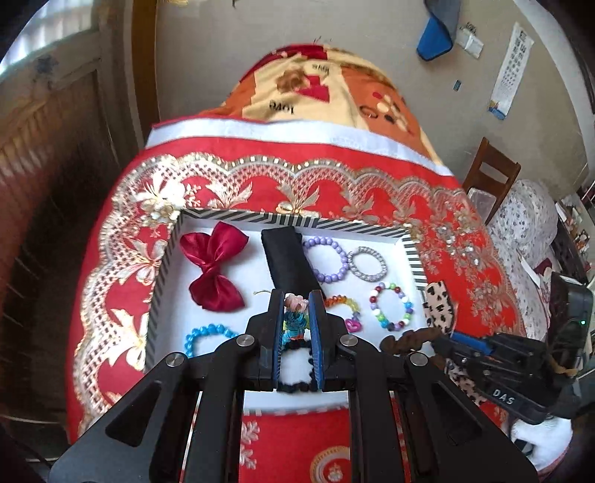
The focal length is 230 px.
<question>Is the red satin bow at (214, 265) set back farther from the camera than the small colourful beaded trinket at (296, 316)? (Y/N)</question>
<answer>Y.</answer>
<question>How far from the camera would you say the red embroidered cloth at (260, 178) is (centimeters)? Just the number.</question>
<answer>34.9</answer>
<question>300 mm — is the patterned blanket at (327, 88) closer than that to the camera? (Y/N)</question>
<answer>N.</answer>
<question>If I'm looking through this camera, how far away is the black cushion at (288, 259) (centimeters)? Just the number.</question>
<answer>26.3</answer>
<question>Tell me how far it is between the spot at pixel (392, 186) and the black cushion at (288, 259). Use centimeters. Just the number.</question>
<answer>28.8</answer>
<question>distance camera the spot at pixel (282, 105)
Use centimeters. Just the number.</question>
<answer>39.5</answer>
